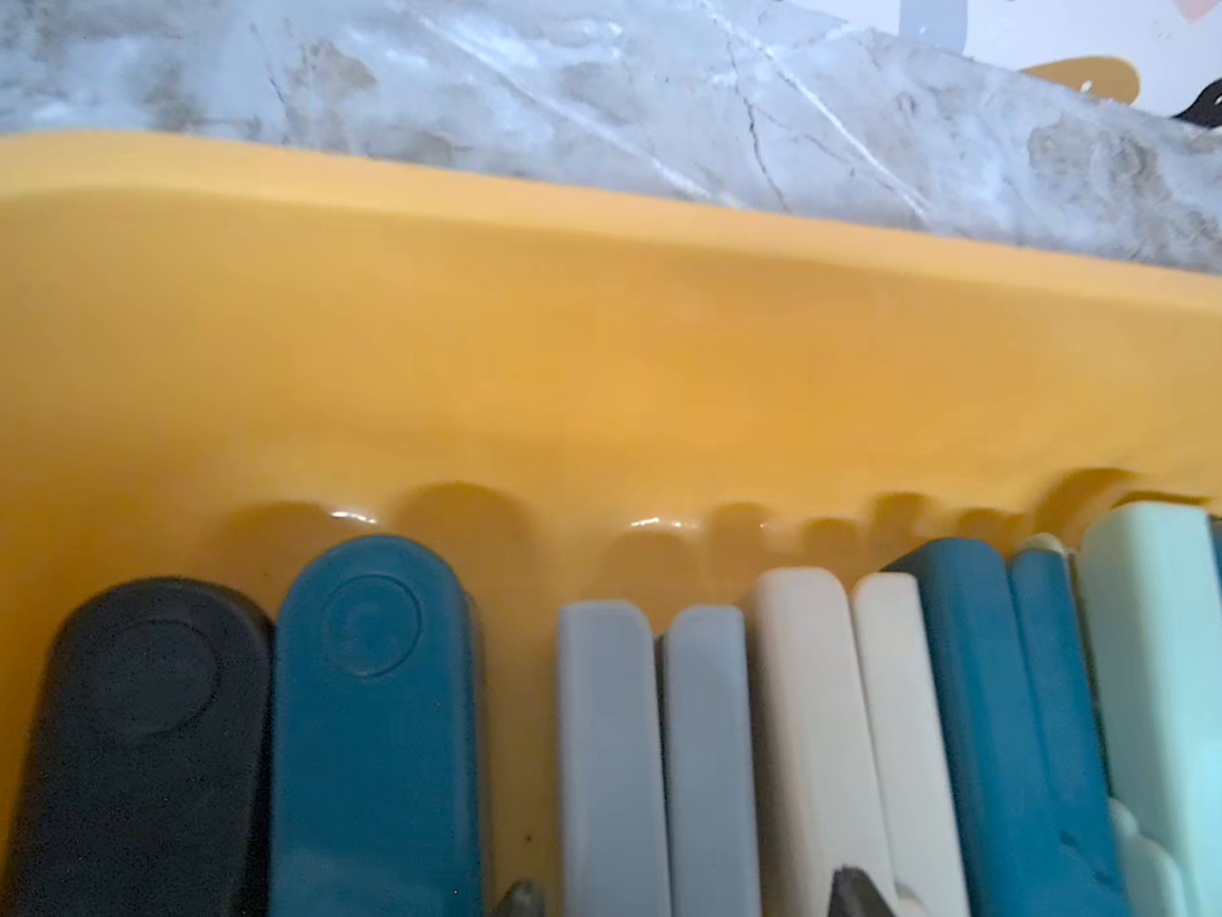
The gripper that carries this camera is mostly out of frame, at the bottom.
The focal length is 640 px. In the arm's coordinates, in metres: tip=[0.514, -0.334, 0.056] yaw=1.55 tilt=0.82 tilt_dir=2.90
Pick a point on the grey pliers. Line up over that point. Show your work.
Grey pliers: pixel (613, 774)
Going straight down, the gripper lands at: (676, 912)
Error right in the image ≈ -0.010 m
Error up in the image ≈ 0.018 m
Image right, in the arm's axes = (cos(yaw), sin(yaw)) = (cos(1.55), sin(1.55)) = (0.021, 1.000)
Image up, in the arm's axes = (-sin(yaw), cos(yaw)) = (-1.000, 0.021)
Move = error right × image right + error up × image up = -0.010 × (0.021, 1.000) + 0.018 × (-1.000, 0.021) = (-0.018, -0.010) m
New position = tip + move = (0.514, -0.334) + (-0.018, -0.010) = (0.496, -0.344) m
Distance to move = √((-0.018)² + (-0.010)²) = 0.021 m
Lined up to begin with (within 0.02 m)? 0.021 ≥ 0.02, so no
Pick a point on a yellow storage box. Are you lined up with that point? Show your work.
Yellow storage box: pixel (466, 351)
Going straight down, the gripper lands at: (676, 912)
Error right in the image ≈ -0.037 m
Error up in the image ≈ 0.073 m
Image right, in the arm's axes = (cos(yaw), sin(yaw)) = (cos(1.55), sin(1.55)) = (0.021, 1.000)
Image up, in the arm's axes = (-sin(yaw), cos(yaw)) = (-1.000, 0.021)
Move = error right × image right + error up × image up = -0.037 × (0.021, 1.000) + 0.073 × (-1.000, 0.021) = (-0.074, -0.035) m
New position = tip + move = (0.514, -0.334) + (-0.074, -0.035) = (0.440, -0.369) m
Distance to move = √((-0.074)² + (-0.035)²) = 0.082 m
Lined up (within 0.02 m)? 0.082 ≥ 0.02, so no
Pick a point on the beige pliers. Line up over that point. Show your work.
Beige pliers: pixel (849, 707)
Going straight down, the gripper lands at: (676, 912)
Error right in the image ≈ 0.032 m
Error up in the image ≈ 0.029 m
Image right, in the arm's axes = (cos(yaw), sin(yaw)) = (cos(1.55), sin(1.55)) = (0.021, 1.000)
Image up, in the arm's axes = (-sin(yaw), cos(yaw)) = (-1.000, 0.021)
Move = error right × image right + error up × image up = 0.032 × (0.021, 1.000) + 0.029 × (-1.000, 0.021) = (-0.028, 0.033) m
New position = tip + move = (0.514, -0.334) + (-0.028, 0.033) = (0.486, -0.301) m
Distance to move = √((-0.028)² + 0.033²) = 0.043 m
Lined up to begin with (within 0.02 m)? 0.043 ≥ 0.02, so no
